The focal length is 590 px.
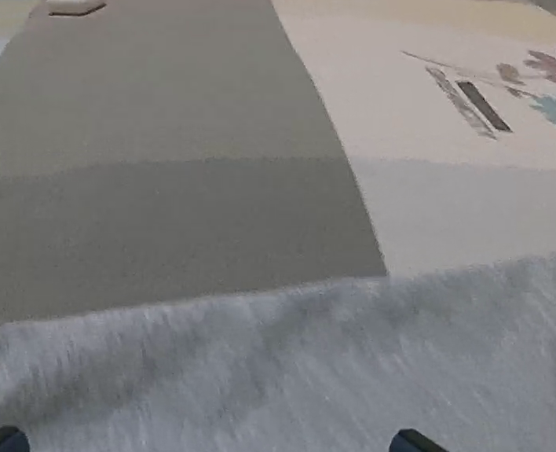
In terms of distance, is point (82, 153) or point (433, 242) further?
point (82, 153)

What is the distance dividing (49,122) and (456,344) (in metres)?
0.27

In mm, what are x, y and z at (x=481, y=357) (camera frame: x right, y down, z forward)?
(79, 48, 211)

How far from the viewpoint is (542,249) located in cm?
27.5

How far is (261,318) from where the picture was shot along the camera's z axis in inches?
8.33

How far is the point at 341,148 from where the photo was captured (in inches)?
13.00

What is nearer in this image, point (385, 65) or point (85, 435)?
point (85, 435)

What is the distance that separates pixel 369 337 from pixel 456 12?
0.48 m

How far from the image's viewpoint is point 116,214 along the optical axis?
275mm

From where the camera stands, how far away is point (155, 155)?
31.6 centimetres

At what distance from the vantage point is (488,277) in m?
0.24

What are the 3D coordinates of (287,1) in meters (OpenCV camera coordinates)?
(0.013, -0.223, 0.551)

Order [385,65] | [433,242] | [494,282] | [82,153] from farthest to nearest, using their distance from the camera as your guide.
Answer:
[385,65] → [82,153] → [433,242] → [494,282]

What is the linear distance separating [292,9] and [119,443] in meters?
0.46

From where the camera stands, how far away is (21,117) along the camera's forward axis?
0.35 metres

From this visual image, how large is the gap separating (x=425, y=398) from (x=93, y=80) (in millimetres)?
316

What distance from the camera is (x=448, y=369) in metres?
0.20
